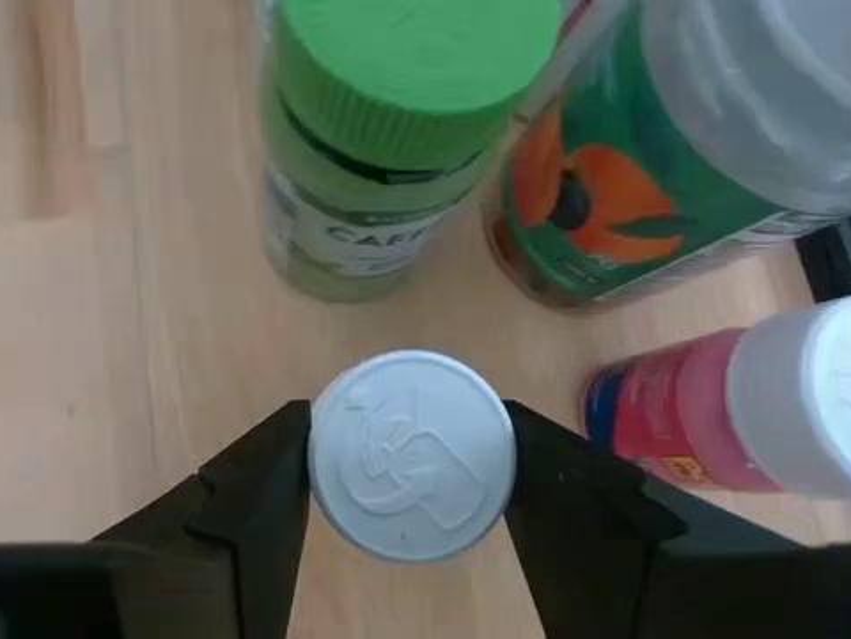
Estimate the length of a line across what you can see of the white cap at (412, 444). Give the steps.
Physical span ≈ 3.5 cm
Endpoints: (412, 352), (412, 561)
Span in the image = 561 - 352 = 209 px
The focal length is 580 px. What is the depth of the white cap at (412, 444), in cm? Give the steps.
Depth = focal length × physical span / span in the image = 580 × 3.5 / 209 = 9.7 cm
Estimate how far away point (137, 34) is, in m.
0.189
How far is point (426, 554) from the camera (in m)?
0.096
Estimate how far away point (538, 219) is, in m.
0.159
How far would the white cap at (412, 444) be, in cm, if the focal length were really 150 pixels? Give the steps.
Depth = focal length × physical span / span in the image = 150 × 3.5 / 209 = 2.5 cm
